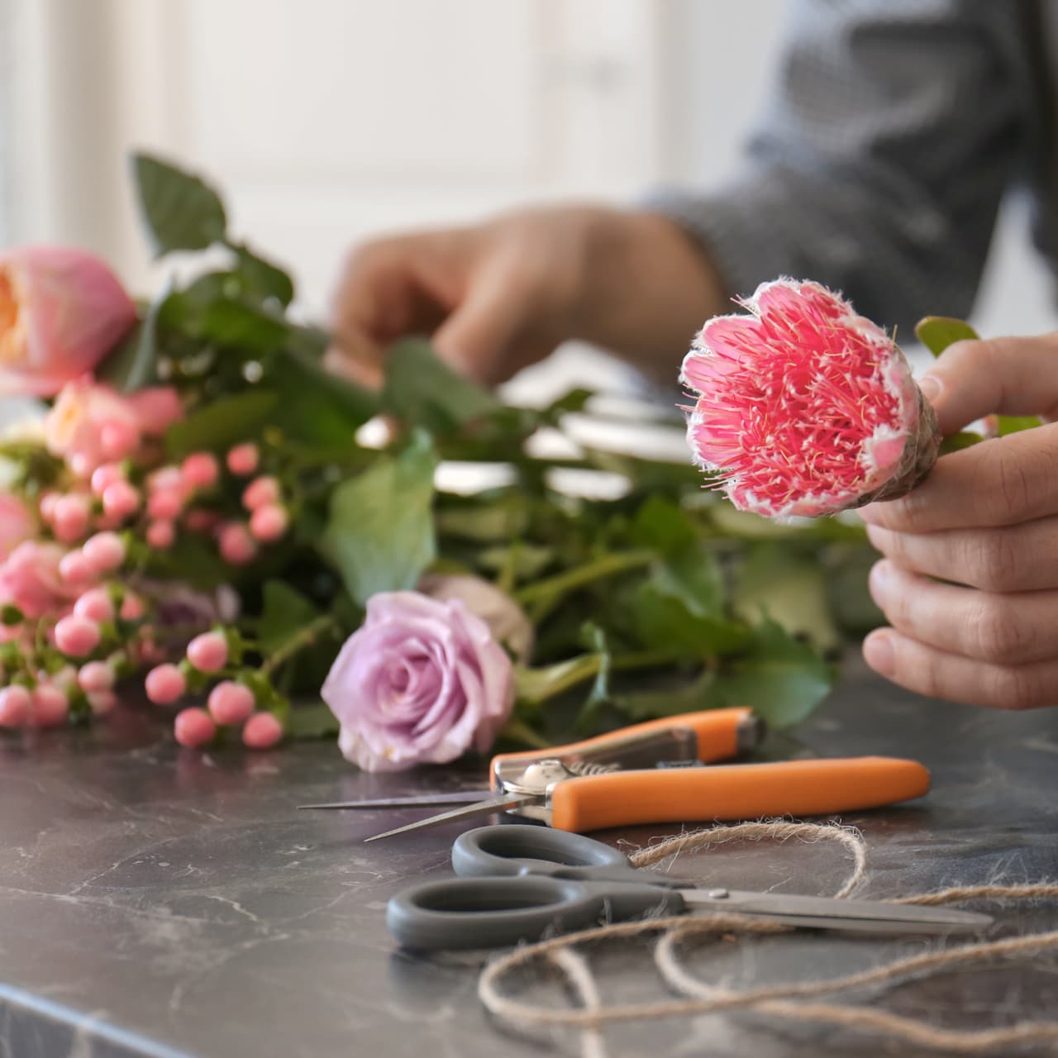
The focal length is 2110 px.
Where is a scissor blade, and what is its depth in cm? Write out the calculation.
Location: (836, 911)
Endpoints: (684, 898), (989, 923)
Apparent size = √((989 - 684)² + (923 - 898)²) = 306 px
True size ≈ 7.6 cm
Depth = focal length × true size / apparent size = 2110 × 7.6 / 306 = 52.4 cm
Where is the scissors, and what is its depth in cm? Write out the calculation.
Location: (662, 783)
Endpoints: (305, 807), (924, 769)
Apparent size = √((924 - 305)² + (807 - 769)²) = 620 px
True size ≈ 18.1 cm
Depth = focal length × true size / apparent size = 2110 × 18.1 / 620 = 61.6 cm
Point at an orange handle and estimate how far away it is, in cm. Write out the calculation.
Location: (735, 792)
Endpoints: (551, 804), (929, 779)
Apparent size = √((929 - 551)² + (804 - 779)²) = 379 px
True size ≈ 11.0 cm
Depth = focal length × true size / apparent size = 2110 × 11.0 / 379 = 61.2 cm
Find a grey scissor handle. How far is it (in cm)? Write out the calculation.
Location: (526, 890)
Endpoints: (386, 906), (684, 884)
Apparent size = √((684 - 386)² + (906 - 884)²) = 299 px
True size ≈ 7.6 cm
Depth = focal length × true size / apparent size = 2110 × 7.6 / 299 = 53.6 cm
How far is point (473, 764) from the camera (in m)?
0.686
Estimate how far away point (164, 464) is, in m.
0.771
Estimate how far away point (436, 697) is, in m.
0.671
